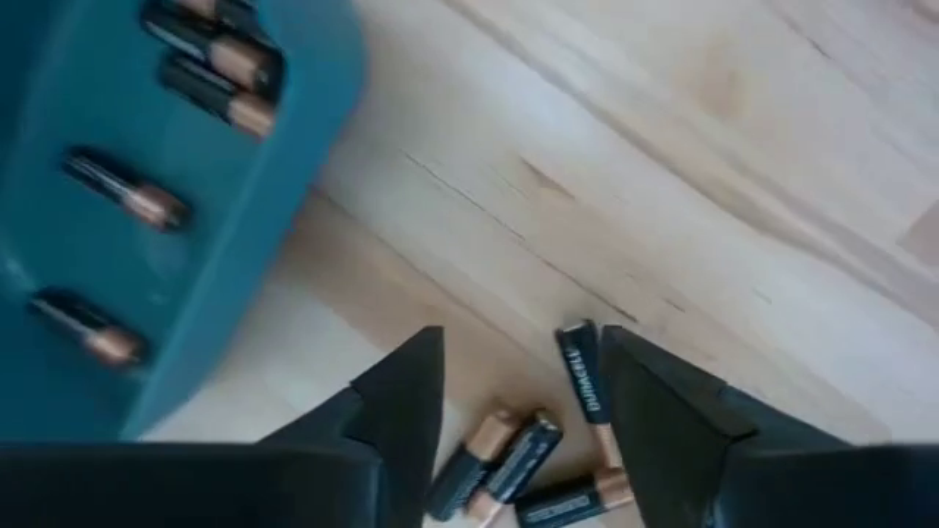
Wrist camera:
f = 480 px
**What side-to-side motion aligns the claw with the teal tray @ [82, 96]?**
Left by 162 millimeters.

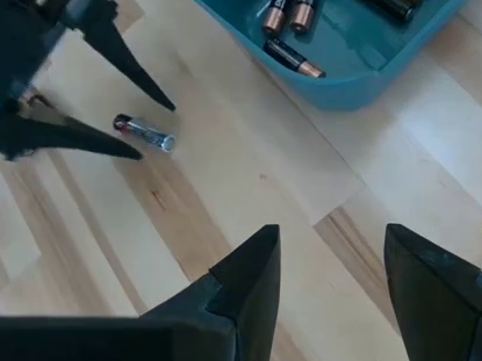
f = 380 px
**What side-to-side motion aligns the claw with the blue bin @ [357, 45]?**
Right by 32 millimeters.

